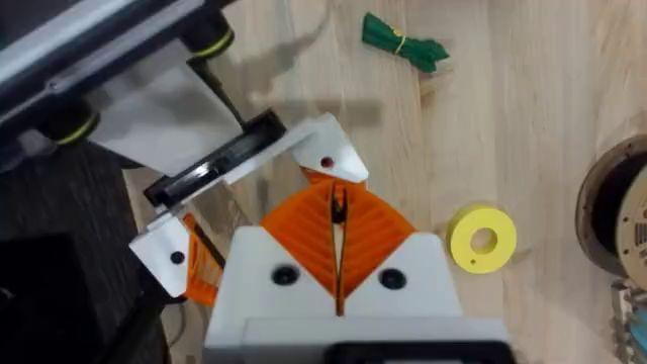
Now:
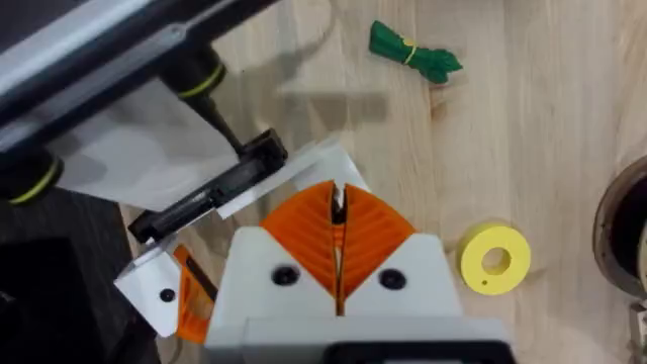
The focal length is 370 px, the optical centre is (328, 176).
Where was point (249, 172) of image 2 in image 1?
[252, 141]
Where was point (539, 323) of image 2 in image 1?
[526, 301]
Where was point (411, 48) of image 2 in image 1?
[401, 38]
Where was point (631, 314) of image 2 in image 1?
[613, 293]
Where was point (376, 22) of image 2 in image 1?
[368, 14]
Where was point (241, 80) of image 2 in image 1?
[241, 69]
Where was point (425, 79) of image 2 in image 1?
[414, 67]
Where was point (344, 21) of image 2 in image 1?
[338, 13]
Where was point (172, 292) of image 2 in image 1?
[182, 255]
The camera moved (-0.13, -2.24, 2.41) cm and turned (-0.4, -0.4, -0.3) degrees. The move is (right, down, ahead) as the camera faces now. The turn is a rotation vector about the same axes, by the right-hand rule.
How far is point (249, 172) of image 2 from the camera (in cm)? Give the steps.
Match in image 1: (252, 141)
Lens distortion: small
With the camera's turn undone = (252, 141) rotated by (0.4, 0.4, 0.3) degrees = (255, 138)
Parallax in y = 138 - 172 = -34 px
Pixels from centre = 138 - 176 = -38 px
Depth = (focal length × move down - pixels from centre × move ahead) / parallax = (370 × (-2.24) - (-38) × 2.41) / (-34) = (-828.8 - (-91.58)) / (-34) = -737.22 / (-34) = 21.7 cm
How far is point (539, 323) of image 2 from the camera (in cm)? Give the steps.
Match in image 1: (526, 301)
Lens distortion: small
With the camera's turn undone = (526, 301) rotated by (0.4, 0.4, 0.3) degrees = (528, 300)
Parallax in y = 300 - 323 = -23 px
Pixels from centre = 300 - 176 = 124 px
Depth = (focal length × move down - pixels from centre × move ahead) / parallax = (370 × (-2.24) - 124 × 2.41) / (-23) = (-828.8 - 298.84) / (-23) = -1127.64 / (-23) = 49.0 cm
